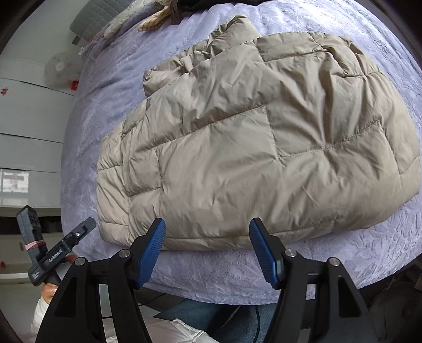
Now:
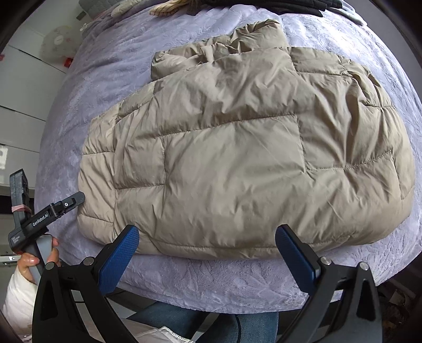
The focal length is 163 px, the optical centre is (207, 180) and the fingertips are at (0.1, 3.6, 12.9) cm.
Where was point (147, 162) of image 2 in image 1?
[146, 170]
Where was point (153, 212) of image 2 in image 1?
[153, 212]
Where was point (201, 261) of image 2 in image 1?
[202, 253]
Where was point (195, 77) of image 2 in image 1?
[173, 91]
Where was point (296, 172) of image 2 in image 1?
[267, 161]
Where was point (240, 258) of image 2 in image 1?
[229, 247]
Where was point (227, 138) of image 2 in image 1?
[203, 140]
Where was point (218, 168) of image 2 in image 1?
[196, 168]
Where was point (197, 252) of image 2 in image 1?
[191, 243]
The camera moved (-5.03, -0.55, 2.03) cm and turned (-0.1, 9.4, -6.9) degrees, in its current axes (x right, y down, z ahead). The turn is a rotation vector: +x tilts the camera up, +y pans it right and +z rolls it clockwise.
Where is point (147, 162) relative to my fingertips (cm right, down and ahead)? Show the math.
Match in image 1: (146, 170)
Lens distortion: small
With the camera's turn undone = (146, 170) rotated by (0.1, -9.4, 6.9) degrees = (115, 159)
Parallax in x = 115 - 147 = -32 px
Pixels from centre = 115 - 207 = -92 px
Depth = (focal length * move right - pixels from centre * move ahead) / parallax = (163 * (-5.03) - (-92) * 2.03) / (-32) = (-819.89 - (-186.76)) / (-32) = -633.13 / (-32) = 19.8 cm
Right of the camera: about -7.6 cm
Down from the camera: about -2.2 cm
From the fingertips = (right, down, depth) - fingertips = (-7.6, -2.2, 19.8) - (0.1, 3.6, 12.9) = (-7.7, -5.8, 6.9) cm
Between the fingers? no
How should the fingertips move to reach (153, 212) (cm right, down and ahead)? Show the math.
Match in image 1: (153, 212)
Lens distortion: small
With the camera's turn undone = (153, 212) rotated by (0.1, -9.4, 6.9) degrees = (118, 205)
Parallax in x = 118 - 153 = -35 px
Pixels from centre = 118 - 207 = -89 px
Depth = (focal length * move right - pixels from centre * move ahead) / parallax = (163 * (-5.03) - (-89) * 2.03) / (-35) = (-819.89 - (-180.67)) / (-35) = -639.22 / (-35) = 18.3 cm
Right of the camera: about -6.4 cm
Down from the camera: about 3.9 cm
From the fingertips = (right, down, depth) - fingertips = (-6.4, 3.9, 18.3) - (0.1, 3.6, 12.9) = (-6.5, 0.3, 5.4) cm
Between the fingers? no
